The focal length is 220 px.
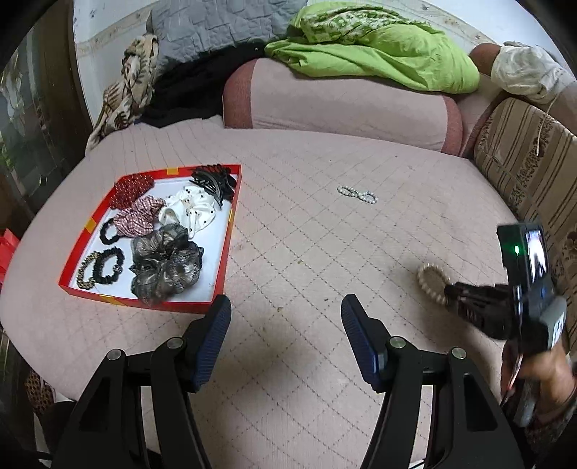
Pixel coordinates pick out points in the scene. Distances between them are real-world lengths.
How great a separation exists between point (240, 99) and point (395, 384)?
0.680 metres

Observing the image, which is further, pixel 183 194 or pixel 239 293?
pixel 183 194

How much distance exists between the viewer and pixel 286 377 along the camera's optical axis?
18.0cm

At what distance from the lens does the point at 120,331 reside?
189 millimetres

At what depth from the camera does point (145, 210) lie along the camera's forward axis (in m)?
0.256

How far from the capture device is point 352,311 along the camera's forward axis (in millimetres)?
93

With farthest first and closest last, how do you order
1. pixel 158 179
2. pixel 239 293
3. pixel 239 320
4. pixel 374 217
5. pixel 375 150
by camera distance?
pixel 375 150 > pixel 158 179 > pixel 374 217 > pixel 239 293 > pixel 239 320

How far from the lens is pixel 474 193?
1.335ft

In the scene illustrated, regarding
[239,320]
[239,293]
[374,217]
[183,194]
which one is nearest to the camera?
[239,320]

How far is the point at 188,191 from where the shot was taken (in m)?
0.299

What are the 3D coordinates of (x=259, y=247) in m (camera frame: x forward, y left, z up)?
(0.285, 0.036, -0.008)

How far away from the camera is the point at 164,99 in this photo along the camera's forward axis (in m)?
0.547

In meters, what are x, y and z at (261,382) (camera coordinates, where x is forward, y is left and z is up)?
(0.176, 0.023, -0.131)

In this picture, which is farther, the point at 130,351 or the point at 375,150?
the point at 375,150

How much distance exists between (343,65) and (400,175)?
346mm

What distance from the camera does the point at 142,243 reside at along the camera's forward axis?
217 mm

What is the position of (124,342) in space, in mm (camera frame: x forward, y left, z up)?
(181, 183, -115)

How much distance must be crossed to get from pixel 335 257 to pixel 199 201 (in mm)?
201

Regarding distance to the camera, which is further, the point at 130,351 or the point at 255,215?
the point at 255,215

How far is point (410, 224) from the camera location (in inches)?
12.98

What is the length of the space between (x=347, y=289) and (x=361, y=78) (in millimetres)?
595

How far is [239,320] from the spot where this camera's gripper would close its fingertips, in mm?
110

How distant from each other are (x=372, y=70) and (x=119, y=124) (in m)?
0.862

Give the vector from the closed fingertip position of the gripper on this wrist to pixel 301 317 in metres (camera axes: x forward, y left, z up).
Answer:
(0.093, -0.016, -0.045)

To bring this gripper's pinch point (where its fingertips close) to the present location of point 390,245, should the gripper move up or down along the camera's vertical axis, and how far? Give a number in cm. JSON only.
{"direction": "up", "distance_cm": 2.9}

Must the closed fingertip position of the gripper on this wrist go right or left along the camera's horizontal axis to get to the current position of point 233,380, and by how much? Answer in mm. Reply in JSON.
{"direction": "left", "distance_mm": 50}

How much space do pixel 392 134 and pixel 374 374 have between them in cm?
68.1
